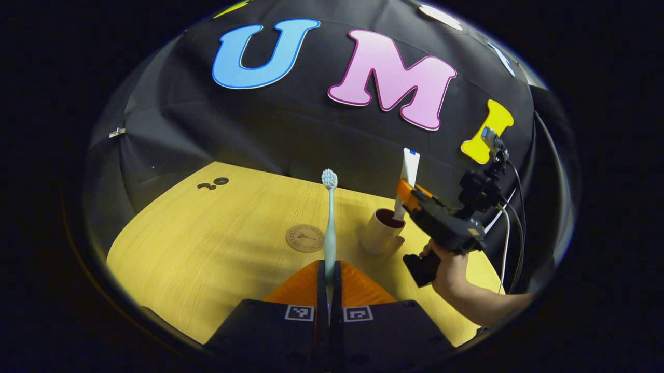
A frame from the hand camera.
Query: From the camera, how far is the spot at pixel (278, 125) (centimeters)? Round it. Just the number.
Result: 46
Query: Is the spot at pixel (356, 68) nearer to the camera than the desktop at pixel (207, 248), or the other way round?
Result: desktop at pixel (207, 248)
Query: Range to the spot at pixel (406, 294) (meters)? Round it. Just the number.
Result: 0.25
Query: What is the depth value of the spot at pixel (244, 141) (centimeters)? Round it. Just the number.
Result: 50
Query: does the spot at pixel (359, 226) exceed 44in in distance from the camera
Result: No
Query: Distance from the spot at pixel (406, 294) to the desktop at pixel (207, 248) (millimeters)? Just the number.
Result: 421
